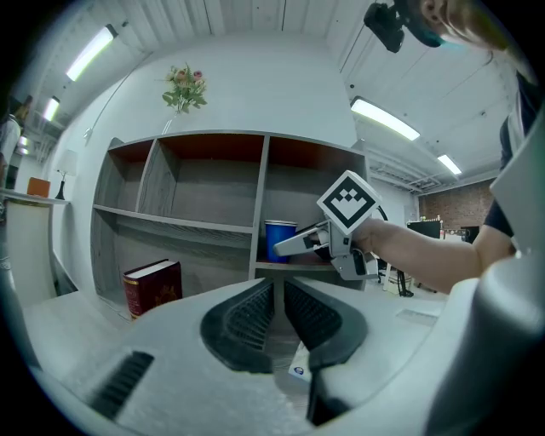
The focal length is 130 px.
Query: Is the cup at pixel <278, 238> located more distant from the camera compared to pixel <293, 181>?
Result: No
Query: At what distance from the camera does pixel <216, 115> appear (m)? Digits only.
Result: 0.376
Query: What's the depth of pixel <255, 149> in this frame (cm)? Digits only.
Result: 31.0
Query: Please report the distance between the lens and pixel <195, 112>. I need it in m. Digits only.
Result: 0.366
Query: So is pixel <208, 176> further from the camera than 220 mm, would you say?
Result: Yes
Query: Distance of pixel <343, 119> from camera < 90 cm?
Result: Yes
